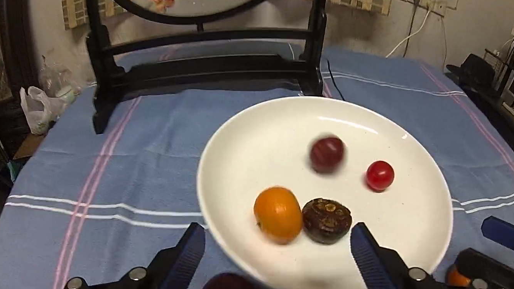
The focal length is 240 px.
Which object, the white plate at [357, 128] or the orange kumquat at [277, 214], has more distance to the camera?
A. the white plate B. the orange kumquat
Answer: A
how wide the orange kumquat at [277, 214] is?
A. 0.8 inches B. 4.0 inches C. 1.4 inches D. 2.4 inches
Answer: C
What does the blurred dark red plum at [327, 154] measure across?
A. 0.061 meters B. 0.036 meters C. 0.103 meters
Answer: B
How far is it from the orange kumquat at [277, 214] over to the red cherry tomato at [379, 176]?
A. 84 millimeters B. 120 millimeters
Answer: B
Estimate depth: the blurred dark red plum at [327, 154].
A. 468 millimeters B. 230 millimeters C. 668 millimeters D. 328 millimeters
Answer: B
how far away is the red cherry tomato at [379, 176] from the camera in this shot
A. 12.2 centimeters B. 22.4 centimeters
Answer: B
